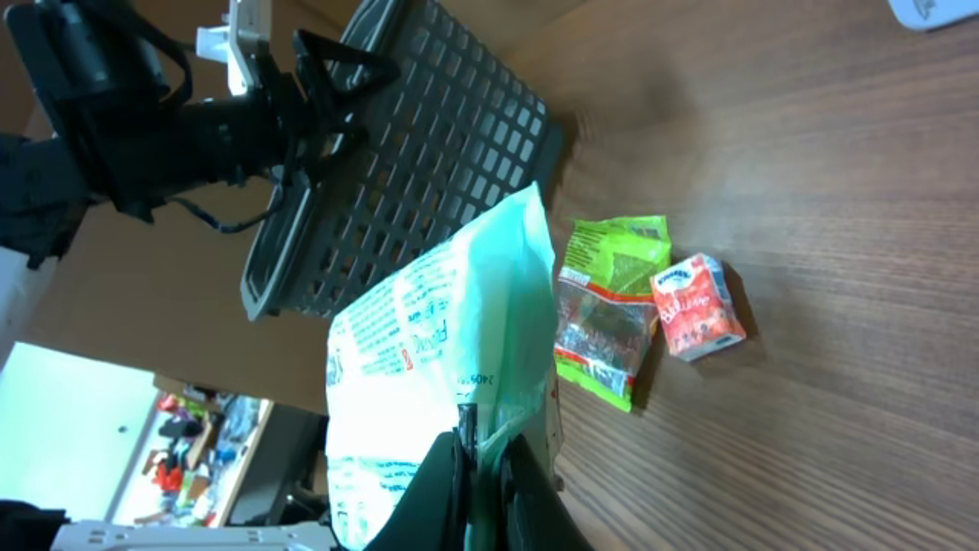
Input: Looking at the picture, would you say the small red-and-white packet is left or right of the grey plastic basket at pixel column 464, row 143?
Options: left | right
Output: right
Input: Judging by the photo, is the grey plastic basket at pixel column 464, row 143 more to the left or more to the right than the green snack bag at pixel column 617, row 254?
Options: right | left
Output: left
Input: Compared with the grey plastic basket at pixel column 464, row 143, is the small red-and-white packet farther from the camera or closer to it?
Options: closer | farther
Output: closer
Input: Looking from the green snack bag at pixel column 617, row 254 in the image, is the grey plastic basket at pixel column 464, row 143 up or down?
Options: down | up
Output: up
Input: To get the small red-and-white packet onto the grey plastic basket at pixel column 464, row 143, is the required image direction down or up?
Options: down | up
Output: up
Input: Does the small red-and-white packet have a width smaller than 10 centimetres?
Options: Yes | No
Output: Yes
